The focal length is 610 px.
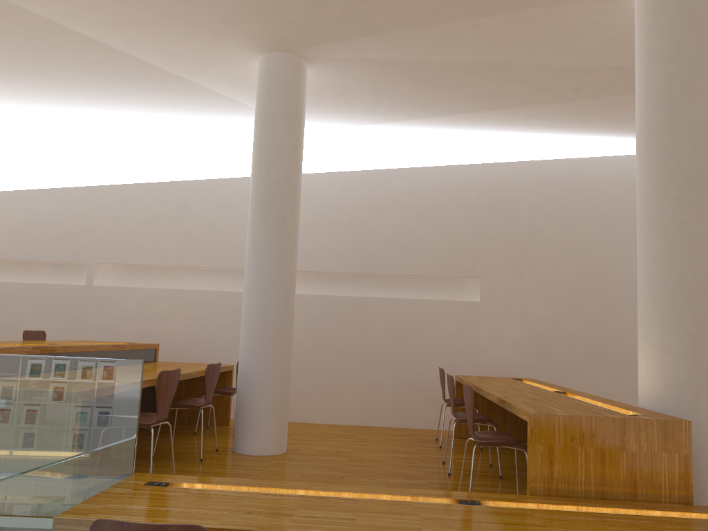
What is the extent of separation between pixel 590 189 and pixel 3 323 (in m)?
6.71

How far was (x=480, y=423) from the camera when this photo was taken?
4.51 m

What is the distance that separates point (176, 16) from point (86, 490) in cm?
357

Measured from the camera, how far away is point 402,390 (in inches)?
259

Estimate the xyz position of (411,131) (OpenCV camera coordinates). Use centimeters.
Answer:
(63, -149, 679)

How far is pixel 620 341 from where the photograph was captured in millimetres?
6528

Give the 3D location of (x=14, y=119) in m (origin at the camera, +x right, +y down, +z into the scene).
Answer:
(-3.89, -1.68, 7.04)

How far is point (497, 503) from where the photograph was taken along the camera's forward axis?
2.76 meters

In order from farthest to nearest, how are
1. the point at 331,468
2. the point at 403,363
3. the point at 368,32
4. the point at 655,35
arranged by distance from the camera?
the point at 403,363
the point at 368,32
the point at 331,468
the point at 655,35

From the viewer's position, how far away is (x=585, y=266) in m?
6.64

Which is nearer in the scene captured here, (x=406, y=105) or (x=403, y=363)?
(x=406, y=105)

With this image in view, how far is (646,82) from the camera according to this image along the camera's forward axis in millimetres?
3689

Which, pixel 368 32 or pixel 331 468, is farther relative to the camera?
pixel 368 32

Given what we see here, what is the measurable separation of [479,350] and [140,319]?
3748mm

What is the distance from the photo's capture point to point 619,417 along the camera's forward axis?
295 centimetres

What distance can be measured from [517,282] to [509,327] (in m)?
0.50

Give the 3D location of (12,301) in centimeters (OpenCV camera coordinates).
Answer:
(-386, 41, 692)

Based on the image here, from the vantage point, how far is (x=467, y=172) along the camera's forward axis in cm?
683

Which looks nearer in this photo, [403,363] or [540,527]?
[540,527]

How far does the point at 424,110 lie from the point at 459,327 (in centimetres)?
232

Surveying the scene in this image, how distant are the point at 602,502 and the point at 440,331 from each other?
12.6ft

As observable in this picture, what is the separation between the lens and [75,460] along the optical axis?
8.21 feet

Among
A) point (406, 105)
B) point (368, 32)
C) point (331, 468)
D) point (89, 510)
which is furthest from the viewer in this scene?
point (406, 105)
